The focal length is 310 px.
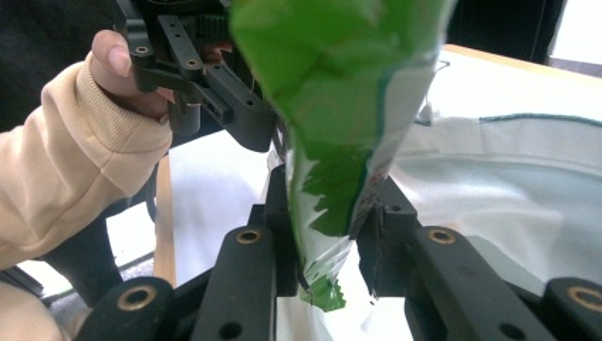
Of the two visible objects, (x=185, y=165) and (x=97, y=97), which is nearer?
(x=97, y=97)

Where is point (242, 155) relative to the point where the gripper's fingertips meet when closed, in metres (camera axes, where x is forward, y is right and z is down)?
(0.315, -0.089, -0.030)

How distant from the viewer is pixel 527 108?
0.356 metres

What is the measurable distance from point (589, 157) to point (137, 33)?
0.726ft

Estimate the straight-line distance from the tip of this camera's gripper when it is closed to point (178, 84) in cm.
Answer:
9.5

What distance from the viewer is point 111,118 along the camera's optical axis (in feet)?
0.795

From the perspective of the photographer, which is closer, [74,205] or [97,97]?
[97,97]

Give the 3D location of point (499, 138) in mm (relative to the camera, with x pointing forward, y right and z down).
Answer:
(156, 102, -17)

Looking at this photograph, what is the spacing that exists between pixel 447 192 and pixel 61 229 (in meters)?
0.332

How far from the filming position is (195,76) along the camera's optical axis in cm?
14.6

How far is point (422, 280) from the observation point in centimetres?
6.6

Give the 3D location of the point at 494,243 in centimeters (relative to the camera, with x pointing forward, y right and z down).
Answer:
(19.0, 12.1, 4.5)

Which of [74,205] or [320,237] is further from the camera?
[74,205]

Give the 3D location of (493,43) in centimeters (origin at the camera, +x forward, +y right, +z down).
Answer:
(114.5, 72.6, -47.9)

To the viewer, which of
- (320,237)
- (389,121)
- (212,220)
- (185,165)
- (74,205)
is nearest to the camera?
(389,121)

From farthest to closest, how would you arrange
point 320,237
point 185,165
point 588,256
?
1. point 185,165
2. point 588,256
3. point 320,237

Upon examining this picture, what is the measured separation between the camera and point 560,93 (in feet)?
1.188

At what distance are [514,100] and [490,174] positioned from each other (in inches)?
10.80

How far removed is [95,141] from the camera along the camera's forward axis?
25.1 cm

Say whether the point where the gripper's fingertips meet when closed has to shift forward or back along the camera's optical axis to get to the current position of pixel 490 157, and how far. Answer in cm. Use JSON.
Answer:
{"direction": "forward", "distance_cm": 5.2}

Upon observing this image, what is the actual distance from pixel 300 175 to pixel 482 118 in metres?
0.134

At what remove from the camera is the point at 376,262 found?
0.259ft

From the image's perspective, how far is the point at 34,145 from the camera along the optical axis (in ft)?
0.838

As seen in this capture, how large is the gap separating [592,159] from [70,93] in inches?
13.01

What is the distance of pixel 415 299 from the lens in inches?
2.76

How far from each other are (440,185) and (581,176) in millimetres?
63

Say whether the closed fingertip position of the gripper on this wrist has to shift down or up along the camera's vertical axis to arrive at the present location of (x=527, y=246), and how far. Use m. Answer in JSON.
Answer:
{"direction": "down", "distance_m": 0.035}
